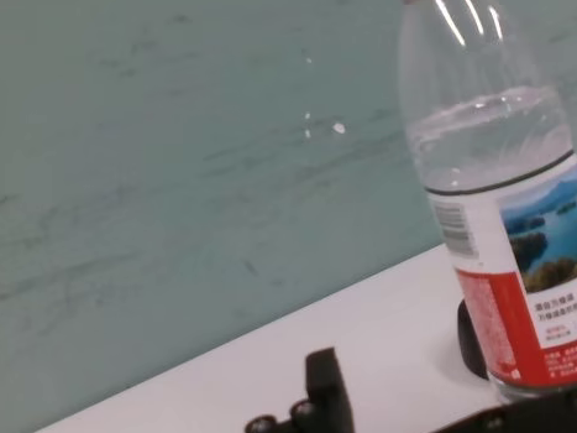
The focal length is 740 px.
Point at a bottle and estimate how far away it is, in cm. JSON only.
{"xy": [499, 171], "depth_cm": 28.8}
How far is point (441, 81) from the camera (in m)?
0.294
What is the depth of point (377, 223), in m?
0.610
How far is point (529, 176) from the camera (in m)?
0.285
